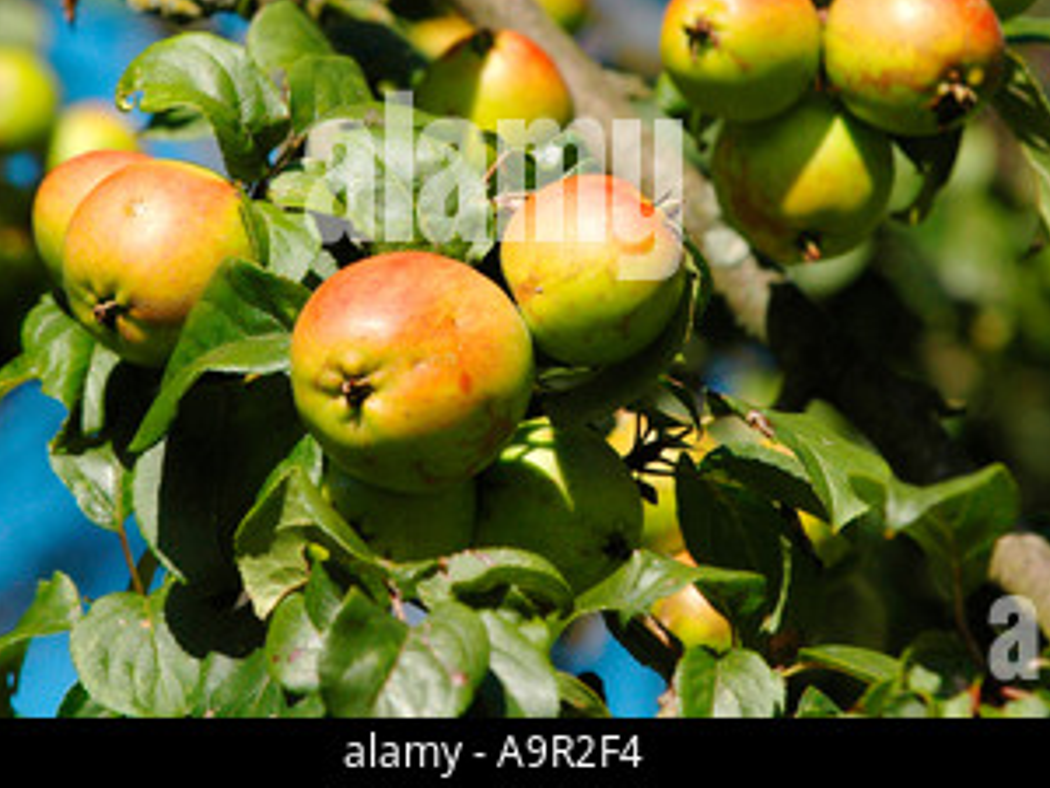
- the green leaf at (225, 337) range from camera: 48.5 cm
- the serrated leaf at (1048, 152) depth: 61.5 cm
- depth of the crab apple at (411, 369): 46.6 cm
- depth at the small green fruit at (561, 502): 50.3 cm
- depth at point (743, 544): 51.6 cm
